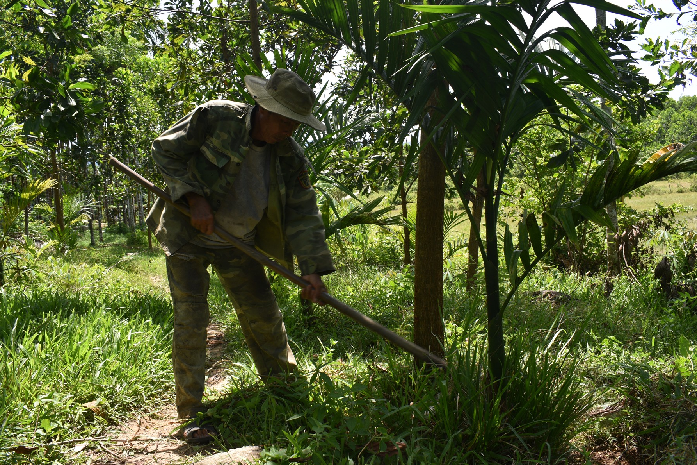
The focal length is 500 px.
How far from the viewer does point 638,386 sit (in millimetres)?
2594

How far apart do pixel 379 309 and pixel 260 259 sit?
6.20ft

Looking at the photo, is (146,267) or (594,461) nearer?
(594,461)

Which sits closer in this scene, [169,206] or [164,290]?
[169,206]

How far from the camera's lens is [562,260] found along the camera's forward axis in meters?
7.01

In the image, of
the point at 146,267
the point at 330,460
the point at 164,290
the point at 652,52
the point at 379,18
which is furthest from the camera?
the point at 146,267

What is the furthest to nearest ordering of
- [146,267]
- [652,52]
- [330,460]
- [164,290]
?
[146,267] > [164,290] > [652,52] > [330,460]

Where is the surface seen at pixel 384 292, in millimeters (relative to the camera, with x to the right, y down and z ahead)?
(343, 581, 4819)

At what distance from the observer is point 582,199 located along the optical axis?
2250 millimetres

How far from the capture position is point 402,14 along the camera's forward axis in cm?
279

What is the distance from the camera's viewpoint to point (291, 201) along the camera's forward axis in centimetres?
304

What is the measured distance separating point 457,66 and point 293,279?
54.2 inches

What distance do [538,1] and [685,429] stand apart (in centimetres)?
200

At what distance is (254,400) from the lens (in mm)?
2786

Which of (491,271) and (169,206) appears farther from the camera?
(169,206)

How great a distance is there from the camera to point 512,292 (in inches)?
91.2

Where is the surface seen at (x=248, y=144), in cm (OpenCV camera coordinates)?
(-57, -50, 282)

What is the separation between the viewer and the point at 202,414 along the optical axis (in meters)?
2.70

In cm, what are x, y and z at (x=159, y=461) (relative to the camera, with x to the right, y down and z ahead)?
(-95, 115, 249)

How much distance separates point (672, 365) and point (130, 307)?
420 cm

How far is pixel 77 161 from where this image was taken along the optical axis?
963 cm

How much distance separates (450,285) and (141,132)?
33.8 ft

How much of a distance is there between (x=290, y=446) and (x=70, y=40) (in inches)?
172
